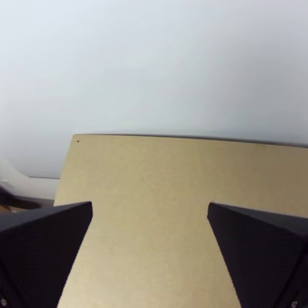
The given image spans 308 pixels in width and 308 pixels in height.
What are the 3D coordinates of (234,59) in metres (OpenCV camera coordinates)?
(0.176, -0.208, 0.372)

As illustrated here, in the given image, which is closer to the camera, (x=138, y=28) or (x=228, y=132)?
(x=138, y=28)

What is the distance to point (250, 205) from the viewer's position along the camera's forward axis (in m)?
0.46

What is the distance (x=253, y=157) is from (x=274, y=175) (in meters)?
0.09

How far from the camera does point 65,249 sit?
0.07 m

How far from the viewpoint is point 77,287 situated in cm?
34.2

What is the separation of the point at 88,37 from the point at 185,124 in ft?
1.14

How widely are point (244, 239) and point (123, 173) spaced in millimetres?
455

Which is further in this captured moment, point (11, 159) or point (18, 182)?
point (18, 182)

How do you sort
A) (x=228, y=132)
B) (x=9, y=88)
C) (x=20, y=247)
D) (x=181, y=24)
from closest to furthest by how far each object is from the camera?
(x=20, y=247), (x=181, y=24), (x=9, y=88), (x=228, y=132)

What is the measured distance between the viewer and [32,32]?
0.979 ft

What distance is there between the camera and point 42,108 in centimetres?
48.7

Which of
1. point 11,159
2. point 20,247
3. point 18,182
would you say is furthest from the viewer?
point 18,182

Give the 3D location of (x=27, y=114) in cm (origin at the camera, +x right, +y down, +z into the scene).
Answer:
(-38.4, -12.1, 50.5)

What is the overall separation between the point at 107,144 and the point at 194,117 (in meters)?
0.26

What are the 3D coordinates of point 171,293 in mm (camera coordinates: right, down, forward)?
(40, 302, 347)

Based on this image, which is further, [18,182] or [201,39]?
[18,182]

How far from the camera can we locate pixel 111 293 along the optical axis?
344 mm

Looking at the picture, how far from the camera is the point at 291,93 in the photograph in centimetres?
42.7

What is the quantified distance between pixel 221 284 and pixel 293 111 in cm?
51.8

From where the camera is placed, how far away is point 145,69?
0.40 m

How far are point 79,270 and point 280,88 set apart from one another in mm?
666

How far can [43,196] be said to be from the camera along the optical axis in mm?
1078
